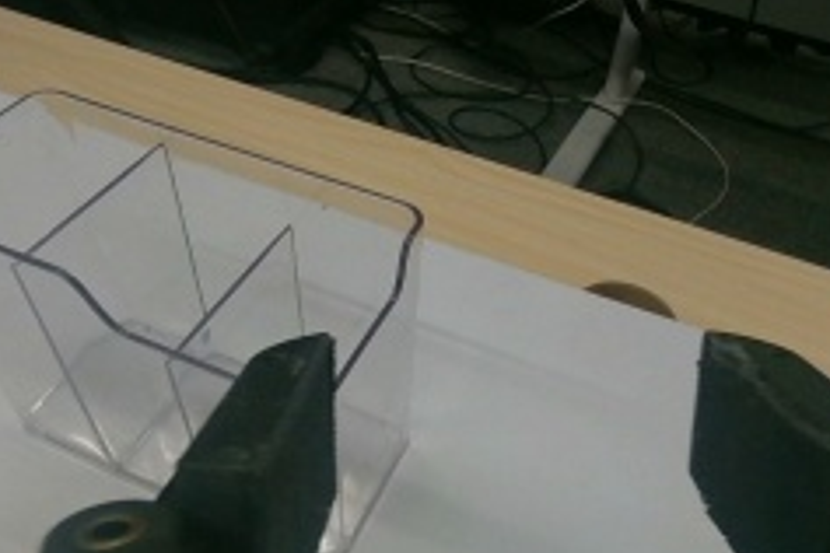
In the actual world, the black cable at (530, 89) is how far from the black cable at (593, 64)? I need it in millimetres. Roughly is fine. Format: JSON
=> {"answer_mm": 197}
